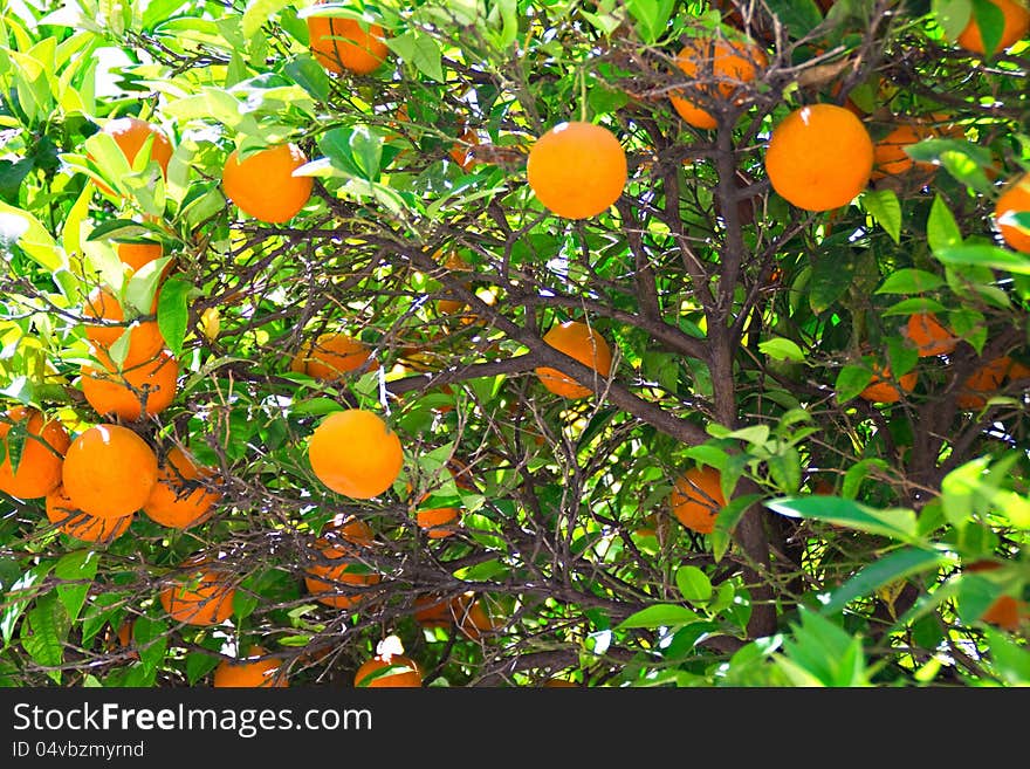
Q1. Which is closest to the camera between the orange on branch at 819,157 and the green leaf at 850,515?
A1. green leaf

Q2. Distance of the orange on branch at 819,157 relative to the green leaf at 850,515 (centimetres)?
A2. 36.2

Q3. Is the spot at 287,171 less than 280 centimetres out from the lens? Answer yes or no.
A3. yes

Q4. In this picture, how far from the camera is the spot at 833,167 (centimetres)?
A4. 121.4

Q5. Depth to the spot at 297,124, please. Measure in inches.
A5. 53.6

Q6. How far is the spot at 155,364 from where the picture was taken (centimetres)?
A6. 147.8

